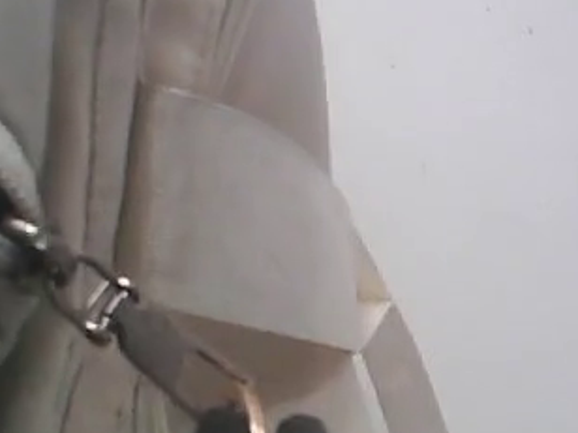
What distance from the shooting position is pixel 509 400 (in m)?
0.341

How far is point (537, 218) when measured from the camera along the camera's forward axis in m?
0.371

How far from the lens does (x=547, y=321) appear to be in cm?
35.9

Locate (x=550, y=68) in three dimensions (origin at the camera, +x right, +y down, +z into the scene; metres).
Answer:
(0.112, -0.063, 0.402)

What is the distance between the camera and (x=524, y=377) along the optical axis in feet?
1.137

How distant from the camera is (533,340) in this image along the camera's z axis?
1.160 feet

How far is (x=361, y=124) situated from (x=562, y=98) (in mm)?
108

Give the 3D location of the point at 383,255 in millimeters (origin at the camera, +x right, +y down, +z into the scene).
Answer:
(34, 14, 331)

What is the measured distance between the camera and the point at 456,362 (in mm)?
333

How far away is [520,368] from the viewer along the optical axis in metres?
0.347

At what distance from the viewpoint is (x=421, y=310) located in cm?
33.2

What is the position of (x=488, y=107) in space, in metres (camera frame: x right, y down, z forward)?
(0.080, -0.044, 0.375)

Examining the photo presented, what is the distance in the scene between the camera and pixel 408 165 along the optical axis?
13.64 inches
